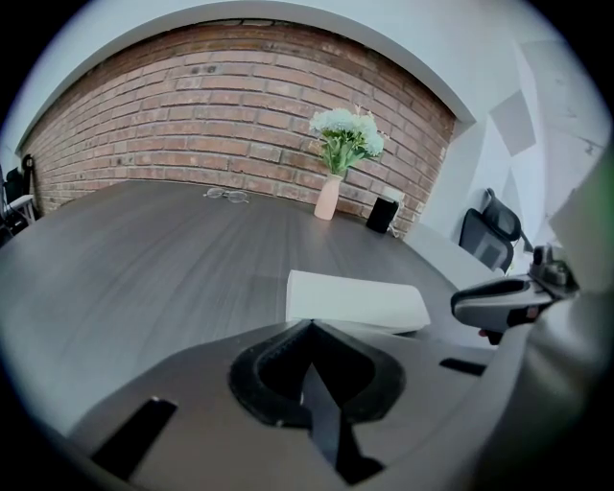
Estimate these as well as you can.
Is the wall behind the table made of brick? Yes, the wall behind the table is brick.
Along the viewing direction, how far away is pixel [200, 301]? 11.1 cm
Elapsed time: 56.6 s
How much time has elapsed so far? So far, 56.6 seconds have elapsed.
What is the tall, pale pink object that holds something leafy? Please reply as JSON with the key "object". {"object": "vase"}
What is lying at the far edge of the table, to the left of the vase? A pair of glasses
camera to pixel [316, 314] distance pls 11.8 cm
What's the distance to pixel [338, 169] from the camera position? 33.8 cm
